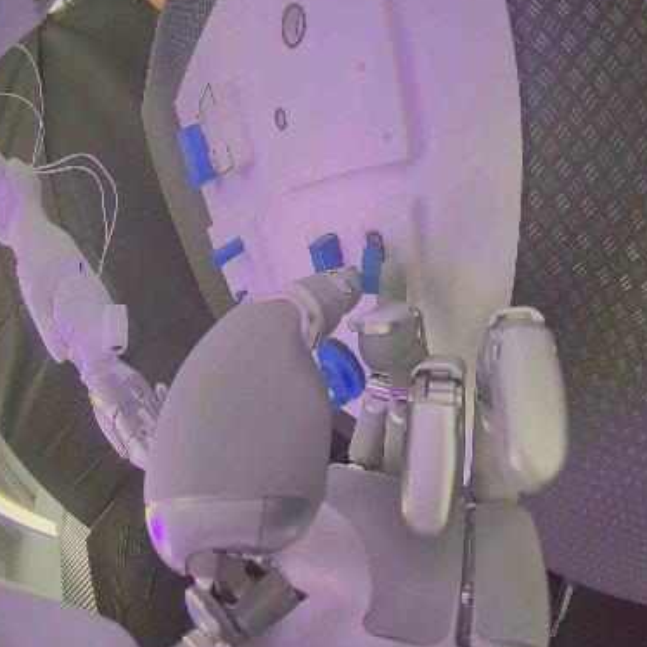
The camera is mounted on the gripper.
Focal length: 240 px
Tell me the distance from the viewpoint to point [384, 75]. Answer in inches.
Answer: Point [384, 75] sits about 3.4 inches away.
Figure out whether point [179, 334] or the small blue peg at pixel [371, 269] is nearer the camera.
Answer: The small blue peg at pixel [371, 269] is closer to the camera.
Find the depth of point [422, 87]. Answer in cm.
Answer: It's about 8.1 centimetres away.
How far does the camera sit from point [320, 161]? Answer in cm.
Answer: Close to 13.8 centimetres.
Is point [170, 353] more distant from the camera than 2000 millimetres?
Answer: no
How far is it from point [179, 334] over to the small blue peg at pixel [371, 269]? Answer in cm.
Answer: It comes to 138.5 centimetres.
